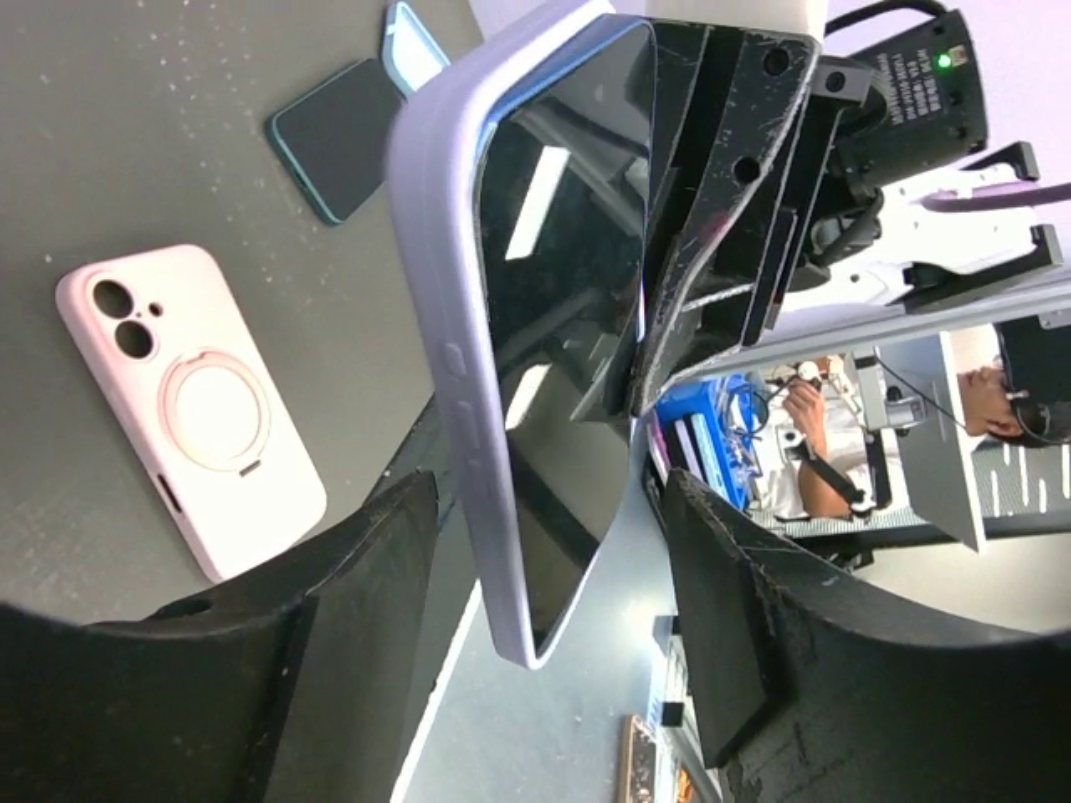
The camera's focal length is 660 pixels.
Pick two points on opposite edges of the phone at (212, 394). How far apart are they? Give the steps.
True span ≈ 7.3 cm
Opposite edges: (127, 437), (265, 368)
Span in the image = sqrt((265 - 127)^2 + (437 - 368)^2) = 154 px
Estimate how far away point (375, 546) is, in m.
0.100
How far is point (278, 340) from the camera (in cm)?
35.5
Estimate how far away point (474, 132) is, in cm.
8.8
